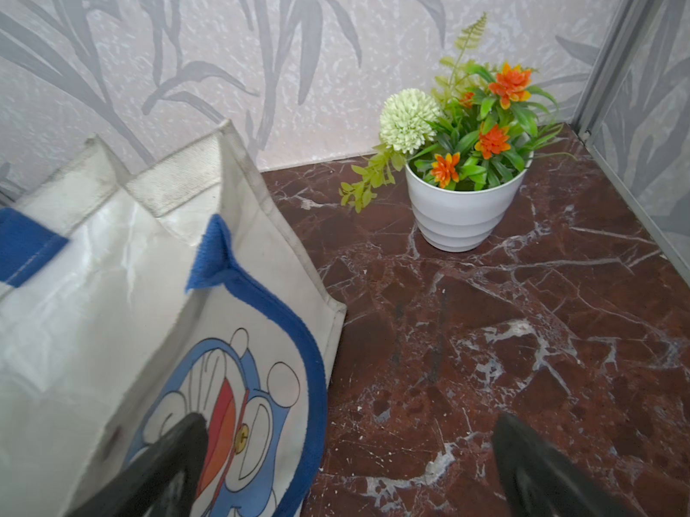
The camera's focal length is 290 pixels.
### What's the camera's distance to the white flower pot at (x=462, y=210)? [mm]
About 301mm.

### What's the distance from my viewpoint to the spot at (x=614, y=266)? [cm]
Maybe 33.1cm.

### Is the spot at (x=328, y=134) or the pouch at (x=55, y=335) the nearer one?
The pouch at (x=55, y=335), by the look of it.

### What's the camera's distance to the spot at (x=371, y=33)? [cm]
Estimated at 43.1cm.

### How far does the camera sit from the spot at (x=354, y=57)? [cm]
45.4cm from the camera.

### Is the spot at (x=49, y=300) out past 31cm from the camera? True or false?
false

